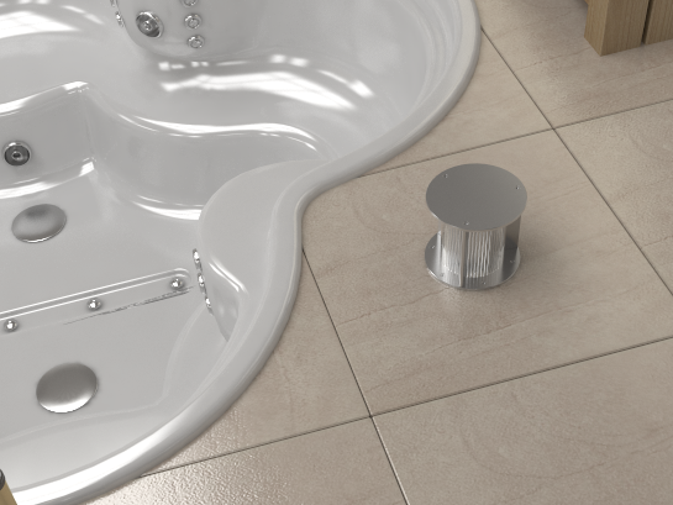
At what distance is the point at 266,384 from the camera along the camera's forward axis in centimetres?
162

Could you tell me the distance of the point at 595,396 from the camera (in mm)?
1580

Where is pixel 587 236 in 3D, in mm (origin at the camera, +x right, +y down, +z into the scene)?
(398, -24, 1808)

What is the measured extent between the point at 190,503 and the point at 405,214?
2.12ft

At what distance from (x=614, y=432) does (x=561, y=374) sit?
0.12 meters

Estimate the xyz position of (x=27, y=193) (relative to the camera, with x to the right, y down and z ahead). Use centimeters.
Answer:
(-84, -16, 293)

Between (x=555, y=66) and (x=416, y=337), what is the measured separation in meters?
0.72

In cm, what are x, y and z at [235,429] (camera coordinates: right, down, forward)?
(-15, 25, 156)

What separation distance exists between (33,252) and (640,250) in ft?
5.23

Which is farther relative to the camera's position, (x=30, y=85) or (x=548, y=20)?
(x=30, y=85)

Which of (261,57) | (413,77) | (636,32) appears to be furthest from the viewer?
(261,57)

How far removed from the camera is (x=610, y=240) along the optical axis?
70.8 inches

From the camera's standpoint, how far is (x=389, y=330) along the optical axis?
168 cm

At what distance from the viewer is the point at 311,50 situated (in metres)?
2.73

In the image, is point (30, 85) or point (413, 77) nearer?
point (413, 77)

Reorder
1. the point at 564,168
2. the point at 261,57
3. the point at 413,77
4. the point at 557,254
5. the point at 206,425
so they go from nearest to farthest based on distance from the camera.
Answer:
1. the point at 206,425
2. the point at 557,254
3. the point at 564,168
4. the point at 413,77
5. the point at 261,57

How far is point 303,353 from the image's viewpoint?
1.66m

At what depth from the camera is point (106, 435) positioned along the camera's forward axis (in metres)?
2.05

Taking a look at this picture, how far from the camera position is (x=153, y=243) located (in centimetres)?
277

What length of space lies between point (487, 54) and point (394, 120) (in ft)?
1.51

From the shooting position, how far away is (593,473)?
1.49 metres

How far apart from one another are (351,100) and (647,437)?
1.38 metres
